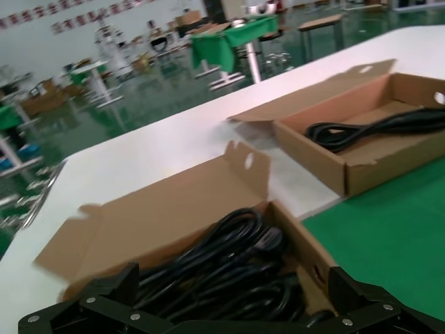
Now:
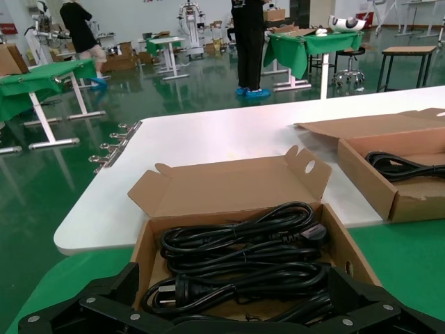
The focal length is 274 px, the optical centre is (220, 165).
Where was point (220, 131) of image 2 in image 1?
[153, 147]
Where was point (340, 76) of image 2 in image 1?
[268, 61]
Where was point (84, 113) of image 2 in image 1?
[18, 166]
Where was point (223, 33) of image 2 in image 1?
[147, 46]
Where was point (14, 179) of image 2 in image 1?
out of view
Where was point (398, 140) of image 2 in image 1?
[332, 106]
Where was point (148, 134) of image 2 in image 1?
[75, 172]
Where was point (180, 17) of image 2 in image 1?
[98, 41]
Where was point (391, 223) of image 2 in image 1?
[350, 197]
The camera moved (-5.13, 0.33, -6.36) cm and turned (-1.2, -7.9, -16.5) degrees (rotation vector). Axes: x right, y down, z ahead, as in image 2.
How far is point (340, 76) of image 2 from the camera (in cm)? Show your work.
Same point in image 1: (268, 61)
Lens distortion: small
Corrected for the turn = (268, 61) rotated by (1.2, 7.9, 16.5) degrees = (339, 74)
Disparity in y = 74 - 76 = -2 px, too small to triangulate
Depth ≈ 365.3 cm
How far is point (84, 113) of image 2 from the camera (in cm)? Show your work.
Same point in image 1: (18, 166)
Lens distortion: small
Corrected for the turn = (18, 166) rotated by (1.2, 7.9, 16.5) degrees = (78, 113)
Disparity in x = 78 - 84 = -6 px, too small to triangulate
Depth ≈ 374.4 cm
